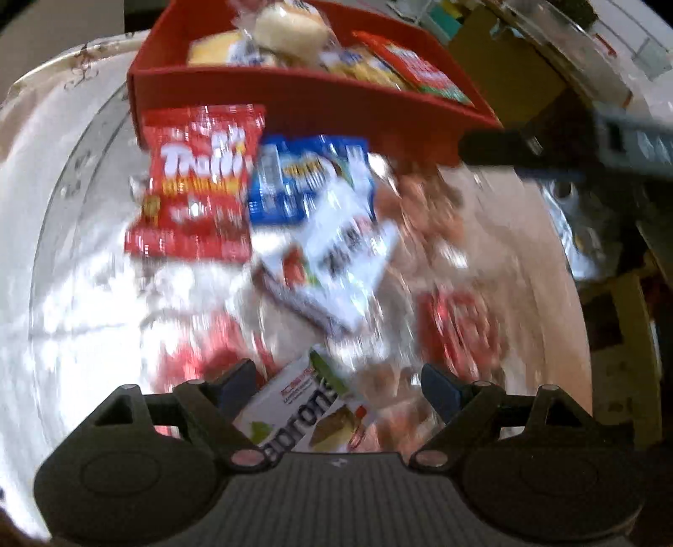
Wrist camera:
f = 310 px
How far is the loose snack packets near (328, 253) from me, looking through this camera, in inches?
7.2 inches

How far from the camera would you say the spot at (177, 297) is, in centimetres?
15.7 centimetres

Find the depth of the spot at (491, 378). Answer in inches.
8.7 inches

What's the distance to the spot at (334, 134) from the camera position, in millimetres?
208 millimetres

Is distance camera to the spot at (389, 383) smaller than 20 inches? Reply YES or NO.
YES

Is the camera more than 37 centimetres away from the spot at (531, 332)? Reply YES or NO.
NO

